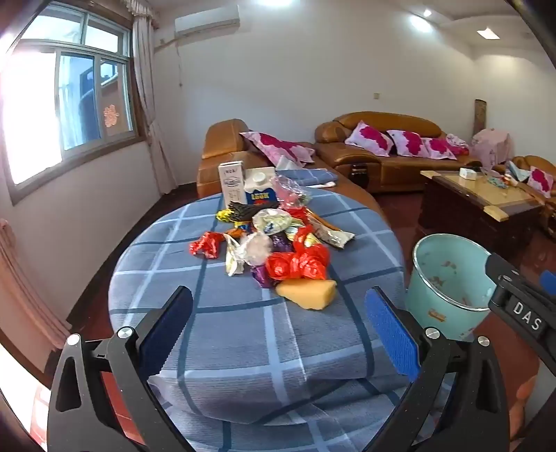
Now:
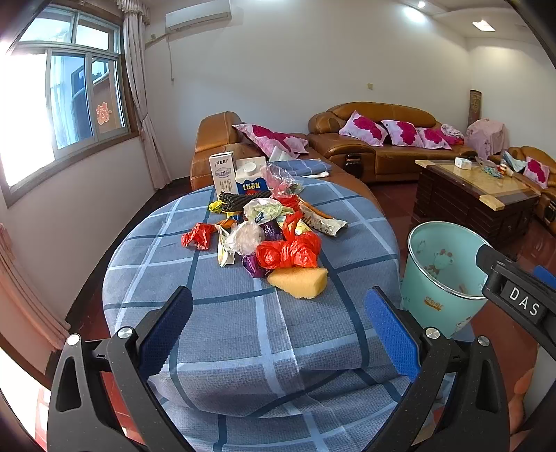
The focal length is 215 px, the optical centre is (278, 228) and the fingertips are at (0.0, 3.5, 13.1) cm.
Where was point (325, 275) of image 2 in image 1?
[334, 287]
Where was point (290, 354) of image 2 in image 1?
[298, 363]
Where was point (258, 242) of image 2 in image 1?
[268, 253]
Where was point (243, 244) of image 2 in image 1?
[253, 255]
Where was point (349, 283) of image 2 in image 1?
[356, 294]
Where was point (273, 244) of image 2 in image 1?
[282, 256]
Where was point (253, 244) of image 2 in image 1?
[263, 255]
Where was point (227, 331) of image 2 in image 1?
[235, 339]
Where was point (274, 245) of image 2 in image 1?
[283, 257]
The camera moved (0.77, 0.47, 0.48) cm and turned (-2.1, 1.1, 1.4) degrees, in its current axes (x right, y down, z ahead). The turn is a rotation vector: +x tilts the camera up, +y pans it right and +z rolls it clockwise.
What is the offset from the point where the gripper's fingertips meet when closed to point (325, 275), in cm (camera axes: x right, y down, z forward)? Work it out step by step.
In image 1: (334, 287)
Lens distortion: small
Without the rotation = (334, 287) rotated by (2.1, -1.1, -1.4) degrees = (330, 277)
Shift in x = 330 - 325 = 5 px, too small to triangulate
Estimated depth ~ 23.5 cm
Right of the camera ~ 5.3 cm
Down from the camera ~ 5.3 cm
From the fingertips = (right, down, depth) - fingertips = (5.3, 5.3, 23.5) - (0.0, 3.5, 13.1) = (5.3, 1.8, 10.4) cm
Between the fingers? no
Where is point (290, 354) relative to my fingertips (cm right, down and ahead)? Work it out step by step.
In image 1: (298, 363)
Lens distortion: too large to triangulate
Estimated depth ~ 18.9 cm
Right of the camera ~ 1.2 cm
Down from the camera ~ 12.6 cm
From the fingertips = (right, down, depth) - fingertips = (1.2, 12.6, 18.9) - (0.0, 3.5, 13.1) = (1.2, 9.1, 5.8) cm
Between the fingers? no
